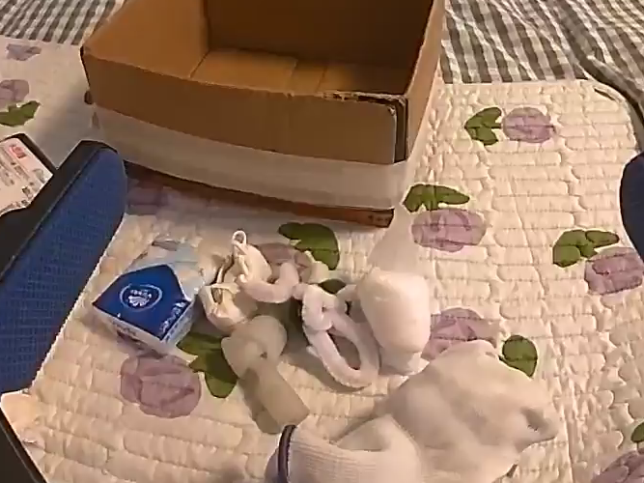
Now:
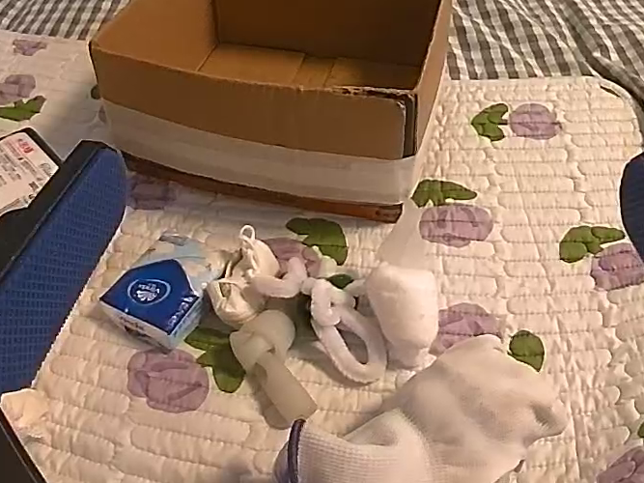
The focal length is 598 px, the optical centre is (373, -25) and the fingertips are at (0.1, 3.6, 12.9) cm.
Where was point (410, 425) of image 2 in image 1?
[402, 430]
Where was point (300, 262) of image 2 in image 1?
[292, 267]
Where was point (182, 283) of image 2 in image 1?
[173, 288]
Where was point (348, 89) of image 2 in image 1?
[339, 94]
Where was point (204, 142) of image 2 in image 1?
[196, 147]
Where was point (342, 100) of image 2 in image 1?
[333, 105]
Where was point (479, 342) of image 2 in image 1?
[471, 347]
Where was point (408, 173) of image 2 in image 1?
[401, 177]
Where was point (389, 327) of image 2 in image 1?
[381, 332]
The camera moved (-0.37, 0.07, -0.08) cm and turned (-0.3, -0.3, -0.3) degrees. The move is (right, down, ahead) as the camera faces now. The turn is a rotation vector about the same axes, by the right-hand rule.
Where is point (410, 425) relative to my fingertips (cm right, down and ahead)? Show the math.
Match in image 1: (402, 430)
Lens distortion: too large to triangulate
Depth by eye ≈ 20.3 cm
Right of the camera ≈ 1.6 cm
Down from the camera ≈ 19.3 cm
Offset = (right, down, depth) - fingertips = (1.6, 19.3, 20.3) - (0.1, 3.6, 12.9) = (1.5, 15.7, 7.4) cm
Between the fingers? no
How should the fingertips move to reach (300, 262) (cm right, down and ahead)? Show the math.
Match in image 1: (292, 267)
Lens distortion: too large to triangulate
Depth by eye ≈ 31.8 cm
Right of the camera ≈ -4.2 cm
Down from the camera ≈ 16.7 cm
Offset = (right, down, depth) - fingertips = (-4.2, 16.7, 31.8) - (0.1, 3.6, 12.9) = (-4.3, 13.1, 18.9) cm
Between the fingers? no
